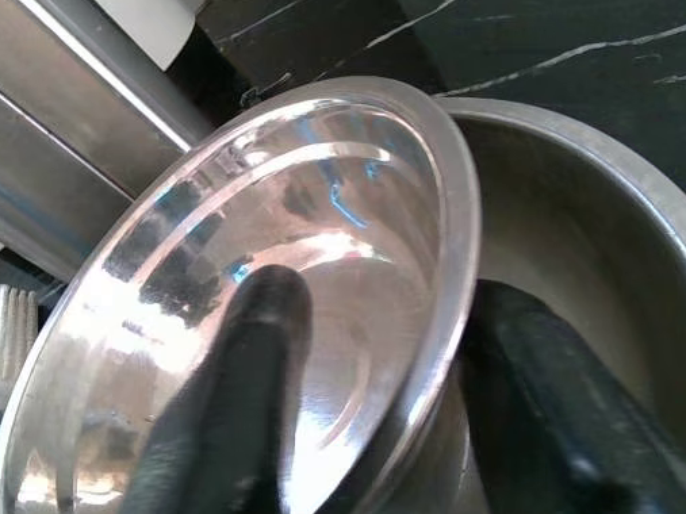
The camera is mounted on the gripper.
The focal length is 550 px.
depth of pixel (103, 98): 9.0 inches
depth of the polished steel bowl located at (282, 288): 3.6 inches
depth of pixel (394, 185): 5.3 inches
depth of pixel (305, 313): 3.6 inches
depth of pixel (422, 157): 4.6 inches
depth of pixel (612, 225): 4.7 inches
